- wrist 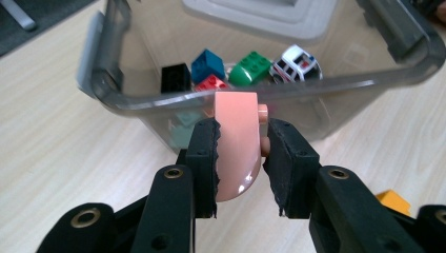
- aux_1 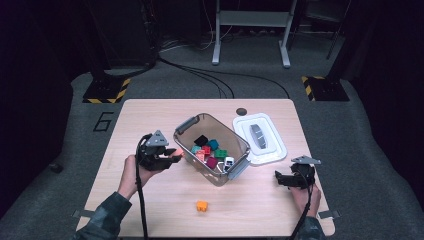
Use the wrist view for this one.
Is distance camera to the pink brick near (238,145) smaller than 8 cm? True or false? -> false
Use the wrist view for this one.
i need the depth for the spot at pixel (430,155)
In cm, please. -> 25.0
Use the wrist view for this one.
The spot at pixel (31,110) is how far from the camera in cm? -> 29.6
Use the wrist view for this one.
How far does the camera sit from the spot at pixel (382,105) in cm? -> 28.3
